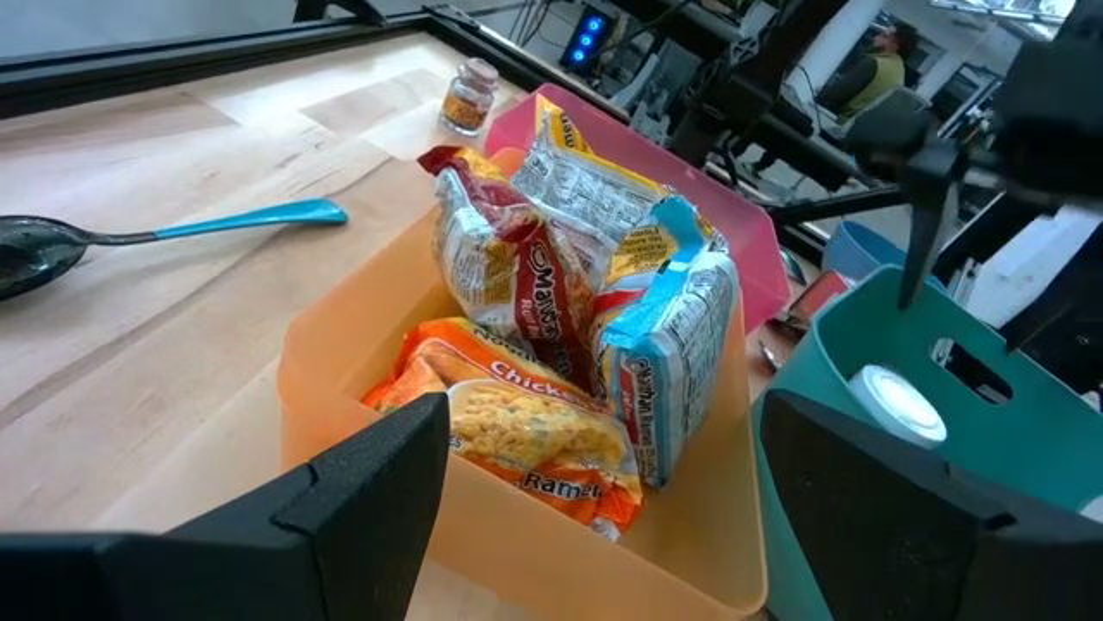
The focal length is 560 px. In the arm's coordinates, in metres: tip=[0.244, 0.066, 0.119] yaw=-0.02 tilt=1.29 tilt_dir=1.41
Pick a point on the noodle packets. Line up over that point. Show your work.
Noodle packets: at (569, 275)
Going straight down, the gripper lands: below the picture
Offset right in the picture ≈ 0.020 m
Offset up in the picture ≈ 0.136 m
Picture right, in the arm's axes = (cos(yaw), sin(yaw)) = (cos(-0.02), sin(-0.02)) = (1.000, -0.020)
Picture up, in the arm's axes = (-sin(yaw), cos(yaw)) = (0.020, 1.000)
Move = offset right · picture right + offset up · picture up = 0.020 · (1.000, -0.020) + 0.136 · (0.020, 1.000) = (0.023, 0.136) m
New position = tip + move = (0.244, 0.066) + (0.023, 0.136) = (0.267, 0.202) m
Distance to move = √(0.023² + 0.136²) = 0.138 m
Lined up before moving (within 0.02 m)? 0.138 ≥ 0.02, so no
